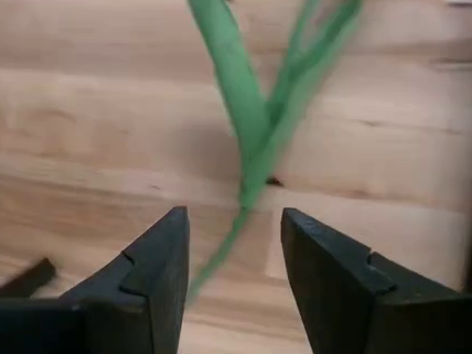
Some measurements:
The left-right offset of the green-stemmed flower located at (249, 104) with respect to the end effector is 0.4 in right.
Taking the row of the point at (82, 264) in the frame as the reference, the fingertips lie above it.
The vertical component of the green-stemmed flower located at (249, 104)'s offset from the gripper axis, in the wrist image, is 0.8 in up.
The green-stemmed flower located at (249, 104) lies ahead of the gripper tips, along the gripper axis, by 2.9 in.
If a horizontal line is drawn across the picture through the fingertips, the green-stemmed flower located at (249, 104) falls above it.
